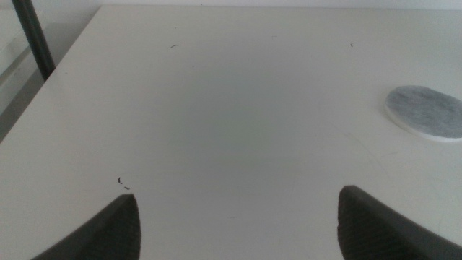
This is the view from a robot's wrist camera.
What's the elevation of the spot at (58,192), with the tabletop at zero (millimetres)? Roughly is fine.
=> Around 0 mm.
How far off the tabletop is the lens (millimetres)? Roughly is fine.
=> Around 213 mm.
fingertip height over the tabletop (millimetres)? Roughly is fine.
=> Around 114 mm.
